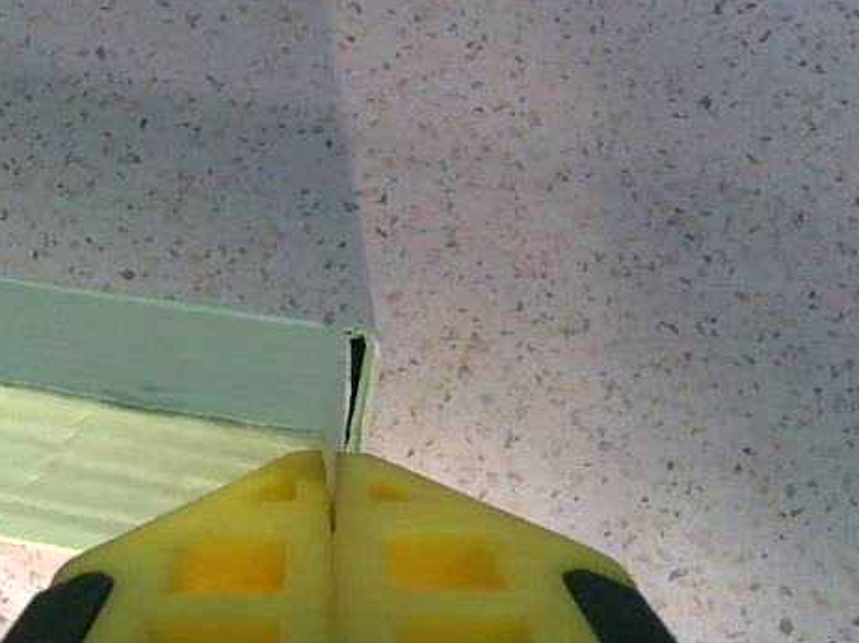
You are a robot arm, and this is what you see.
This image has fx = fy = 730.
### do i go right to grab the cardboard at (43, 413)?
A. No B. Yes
A

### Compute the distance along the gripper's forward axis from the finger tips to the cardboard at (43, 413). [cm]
1.9 cm

